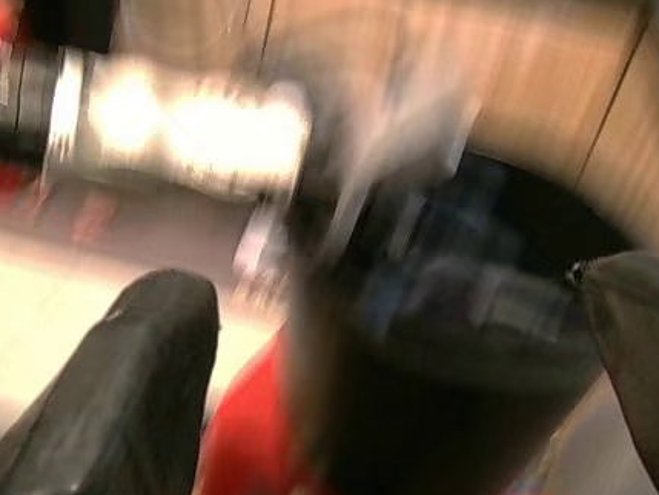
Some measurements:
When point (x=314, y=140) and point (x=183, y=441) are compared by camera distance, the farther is point (x=314, y=140).
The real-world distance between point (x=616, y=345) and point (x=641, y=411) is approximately 10 mm.
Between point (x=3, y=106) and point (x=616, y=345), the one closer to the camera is point (x=616, y=345).
